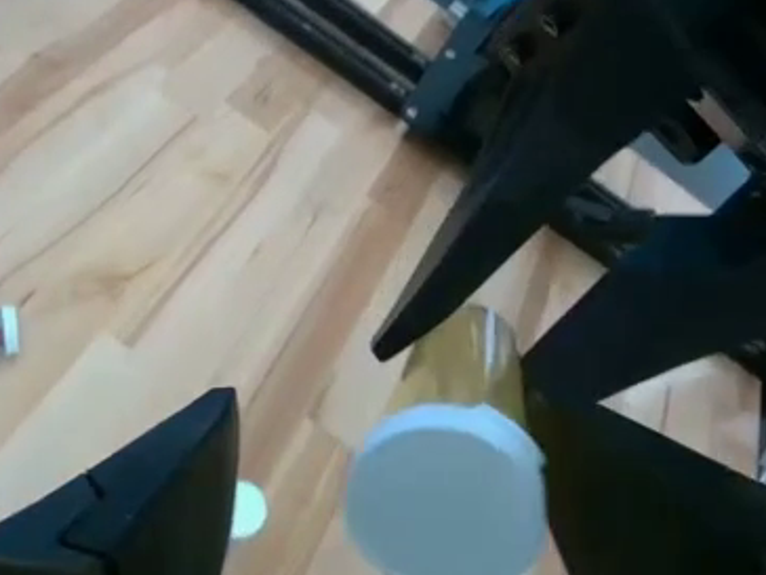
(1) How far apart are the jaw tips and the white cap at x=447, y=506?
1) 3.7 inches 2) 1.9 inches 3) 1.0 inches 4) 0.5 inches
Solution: 3
